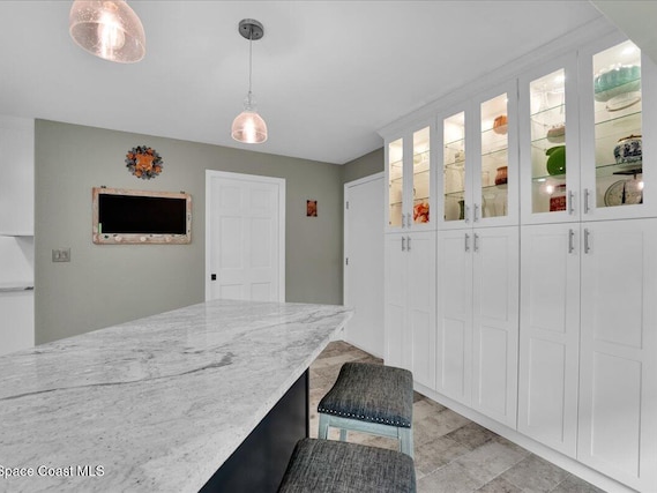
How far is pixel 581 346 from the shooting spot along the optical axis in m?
1.77

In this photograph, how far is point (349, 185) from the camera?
427cm

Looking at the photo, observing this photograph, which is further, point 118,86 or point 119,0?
point 118,86

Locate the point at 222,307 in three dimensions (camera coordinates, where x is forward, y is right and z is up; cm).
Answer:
(164, -55, -32)

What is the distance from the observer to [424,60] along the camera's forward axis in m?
2.05

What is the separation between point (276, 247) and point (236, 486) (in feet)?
10.6

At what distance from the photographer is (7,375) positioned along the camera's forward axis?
2.41ft

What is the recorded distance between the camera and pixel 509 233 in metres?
2.10

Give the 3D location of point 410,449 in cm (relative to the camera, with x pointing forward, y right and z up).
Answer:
(118, 30, -74)

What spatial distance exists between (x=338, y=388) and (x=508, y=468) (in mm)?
1331

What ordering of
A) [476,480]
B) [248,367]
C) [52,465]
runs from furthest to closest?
[476,480] → [248,367] → [52,465]

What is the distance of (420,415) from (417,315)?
75cm

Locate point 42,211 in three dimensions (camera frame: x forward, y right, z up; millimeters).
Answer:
(2836, -2623, 316)

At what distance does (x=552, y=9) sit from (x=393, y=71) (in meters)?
0.86

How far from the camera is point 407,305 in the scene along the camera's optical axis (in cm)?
285

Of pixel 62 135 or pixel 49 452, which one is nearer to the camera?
pixel 49 452

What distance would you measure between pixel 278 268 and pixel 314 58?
2557 millimetres

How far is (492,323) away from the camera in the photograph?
86.1 inches

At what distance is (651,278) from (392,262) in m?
1.74

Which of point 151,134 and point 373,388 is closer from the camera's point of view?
point 373,388

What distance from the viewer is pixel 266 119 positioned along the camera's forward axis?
9.53 ft

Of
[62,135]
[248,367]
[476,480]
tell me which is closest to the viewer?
[248,367]

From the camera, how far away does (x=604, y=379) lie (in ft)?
5.52
